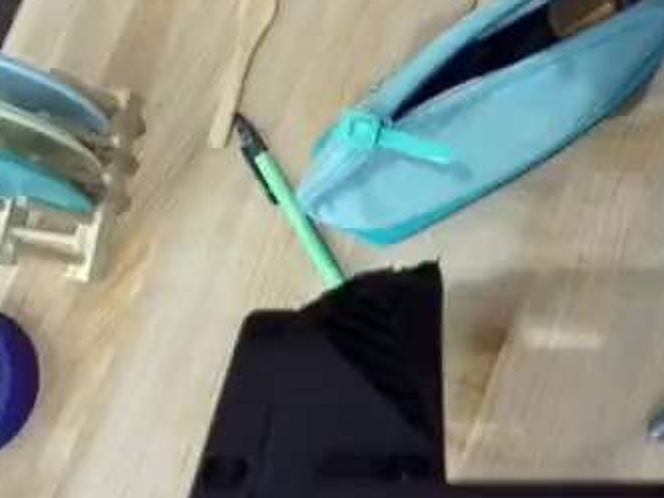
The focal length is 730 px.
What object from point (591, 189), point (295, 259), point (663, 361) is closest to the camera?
point (663, 361)

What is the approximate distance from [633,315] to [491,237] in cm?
9.1

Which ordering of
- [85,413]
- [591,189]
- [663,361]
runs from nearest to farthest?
[663,361]
[591,189]
[85,413]

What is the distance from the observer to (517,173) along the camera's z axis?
1.295 feet

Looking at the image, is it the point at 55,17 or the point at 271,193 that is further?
the point at 55,17

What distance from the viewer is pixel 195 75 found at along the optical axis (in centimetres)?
49.7

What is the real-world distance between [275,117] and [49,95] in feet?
0.415

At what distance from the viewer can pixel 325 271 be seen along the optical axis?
0.439 m

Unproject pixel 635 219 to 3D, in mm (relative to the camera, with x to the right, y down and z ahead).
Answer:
(169, -17, 388)

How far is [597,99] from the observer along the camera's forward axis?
1.153ft

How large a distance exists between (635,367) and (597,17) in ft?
0.635

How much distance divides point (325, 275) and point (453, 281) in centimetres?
7.7

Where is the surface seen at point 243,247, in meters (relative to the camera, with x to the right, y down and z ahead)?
(-0.054, -0.001, 0.469)

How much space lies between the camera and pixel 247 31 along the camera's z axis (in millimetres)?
484

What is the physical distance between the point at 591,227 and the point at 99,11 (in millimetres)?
366

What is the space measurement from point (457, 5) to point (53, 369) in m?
0.346

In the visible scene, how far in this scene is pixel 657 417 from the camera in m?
0.367

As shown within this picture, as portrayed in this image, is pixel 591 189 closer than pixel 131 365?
Yes

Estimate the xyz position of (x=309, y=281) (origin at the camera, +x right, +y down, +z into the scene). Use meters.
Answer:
(-0.013, 0.019, 0.450)

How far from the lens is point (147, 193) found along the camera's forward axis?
49.7cm

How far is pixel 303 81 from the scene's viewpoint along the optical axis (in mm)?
469

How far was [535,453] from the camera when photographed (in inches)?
15.40

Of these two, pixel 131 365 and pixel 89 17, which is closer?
pixel 131 365
